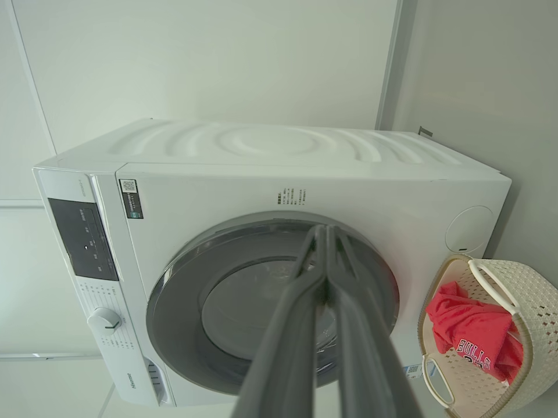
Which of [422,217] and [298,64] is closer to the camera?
[422,217]

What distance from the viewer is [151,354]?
0.577 meters

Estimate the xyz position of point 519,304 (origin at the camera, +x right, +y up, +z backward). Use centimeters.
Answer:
(33.0, -13.0, -33.9)

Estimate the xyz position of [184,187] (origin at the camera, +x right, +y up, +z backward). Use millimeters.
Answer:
(-140, 32, -451)

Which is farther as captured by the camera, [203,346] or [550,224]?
[203,346]

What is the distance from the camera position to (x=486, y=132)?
573 mm

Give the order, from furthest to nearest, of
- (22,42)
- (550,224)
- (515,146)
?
(22,42), (515,146), (550,224)

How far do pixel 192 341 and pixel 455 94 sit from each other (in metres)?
0.831

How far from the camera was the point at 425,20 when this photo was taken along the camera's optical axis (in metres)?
0.858

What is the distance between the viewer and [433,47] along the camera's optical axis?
803 millimetres

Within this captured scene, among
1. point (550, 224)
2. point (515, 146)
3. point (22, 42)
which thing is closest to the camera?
point (550, 224)

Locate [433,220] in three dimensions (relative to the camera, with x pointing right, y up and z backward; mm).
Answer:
(277, -19, -482)

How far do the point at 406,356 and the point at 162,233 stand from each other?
59.8 cm

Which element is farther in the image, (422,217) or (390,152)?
(390,152)

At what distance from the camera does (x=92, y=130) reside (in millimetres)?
1040

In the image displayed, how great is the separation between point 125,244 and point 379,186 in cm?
42.1

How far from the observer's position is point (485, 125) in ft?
1.908

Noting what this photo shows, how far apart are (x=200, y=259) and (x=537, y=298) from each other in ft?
1.674

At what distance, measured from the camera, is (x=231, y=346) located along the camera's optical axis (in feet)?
2.030

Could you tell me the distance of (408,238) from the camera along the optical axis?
1.623ft

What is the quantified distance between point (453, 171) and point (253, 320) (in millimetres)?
497

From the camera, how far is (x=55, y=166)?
444mm

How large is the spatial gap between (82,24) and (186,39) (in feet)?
0.963
